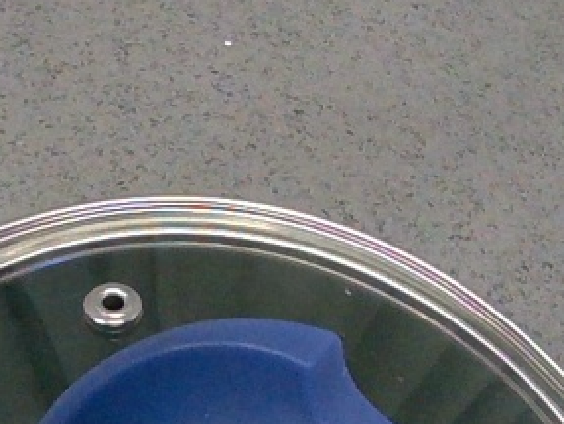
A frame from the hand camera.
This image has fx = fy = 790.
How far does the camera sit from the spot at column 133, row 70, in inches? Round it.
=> 12 inches
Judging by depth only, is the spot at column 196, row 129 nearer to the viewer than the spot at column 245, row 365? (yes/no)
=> No
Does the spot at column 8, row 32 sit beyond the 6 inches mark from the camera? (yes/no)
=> Yes
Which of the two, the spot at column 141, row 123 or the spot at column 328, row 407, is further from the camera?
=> The spot at column 141, row 123
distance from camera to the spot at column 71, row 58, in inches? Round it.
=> 12 inches
